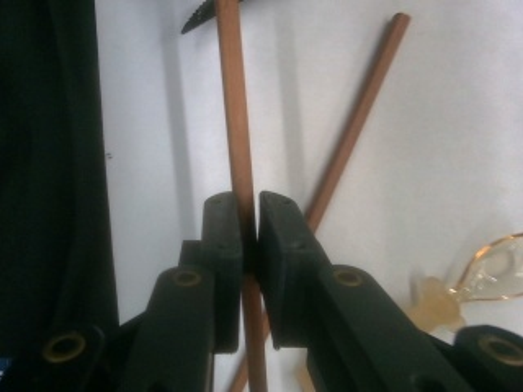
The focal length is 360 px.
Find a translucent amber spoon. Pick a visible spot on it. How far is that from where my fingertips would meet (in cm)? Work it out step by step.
Where the fingertips would meet: at (243, 216), depth ≈ 11.2 cm
Translucent amber spoon: at (515, 265), depth ≈ 16.8 cm
Forward = object depth - fingertip depth = 16.8 - 11.2 = 5.6 cm
Right of the fingertips ≈ 13.5 cm
Down from the fingertips ≈ 2.7 cm
Straight-line distance = √(forward² + right² + down²) = √(5.6² + 13.5² + 2.7²) = 14.9 cm
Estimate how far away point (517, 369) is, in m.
0.047
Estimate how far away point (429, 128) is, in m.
0.168
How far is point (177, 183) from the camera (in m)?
0.164
